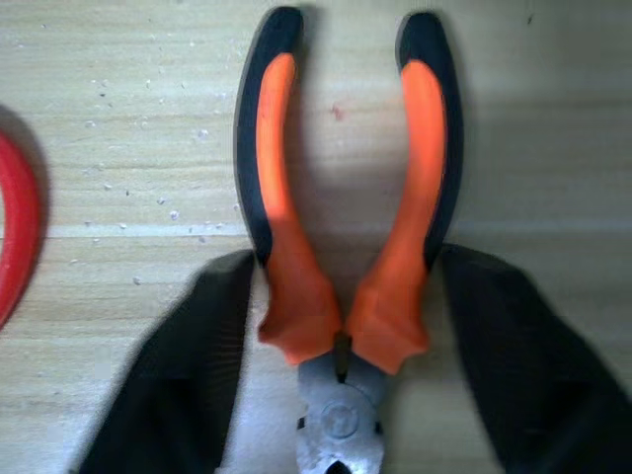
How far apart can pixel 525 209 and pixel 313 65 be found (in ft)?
0.23

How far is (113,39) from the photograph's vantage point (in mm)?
114

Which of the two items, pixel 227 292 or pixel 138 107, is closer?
pixel 227 292

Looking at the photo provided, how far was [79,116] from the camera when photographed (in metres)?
0.11

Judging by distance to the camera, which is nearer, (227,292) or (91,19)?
(227,292)

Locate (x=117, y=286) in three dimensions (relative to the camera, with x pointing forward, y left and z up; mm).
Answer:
(109, 55, -14)

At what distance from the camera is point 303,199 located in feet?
0.36

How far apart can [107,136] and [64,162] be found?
14mm

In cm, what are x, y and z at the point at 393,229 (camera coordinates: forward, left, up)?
(9.8, -2.1, 0.2)

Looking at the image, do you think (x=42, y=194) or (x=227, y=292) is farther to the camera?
(x=42, y=194)

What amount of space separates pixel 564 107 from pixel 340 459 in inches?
4.25

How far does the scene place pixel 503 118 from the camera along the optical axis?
105 mm

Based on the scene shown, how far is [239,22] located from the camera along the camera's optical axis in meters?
0.11

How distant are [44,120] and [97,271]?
0.05 m

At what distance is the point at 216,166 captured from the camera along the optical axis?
0.11 m

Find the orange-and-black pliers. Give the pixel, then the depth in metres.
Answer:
[396,259], 0.094 metres

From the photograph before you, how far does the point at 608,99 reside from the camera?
0.10 meters

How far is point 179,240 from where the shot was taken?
109mm
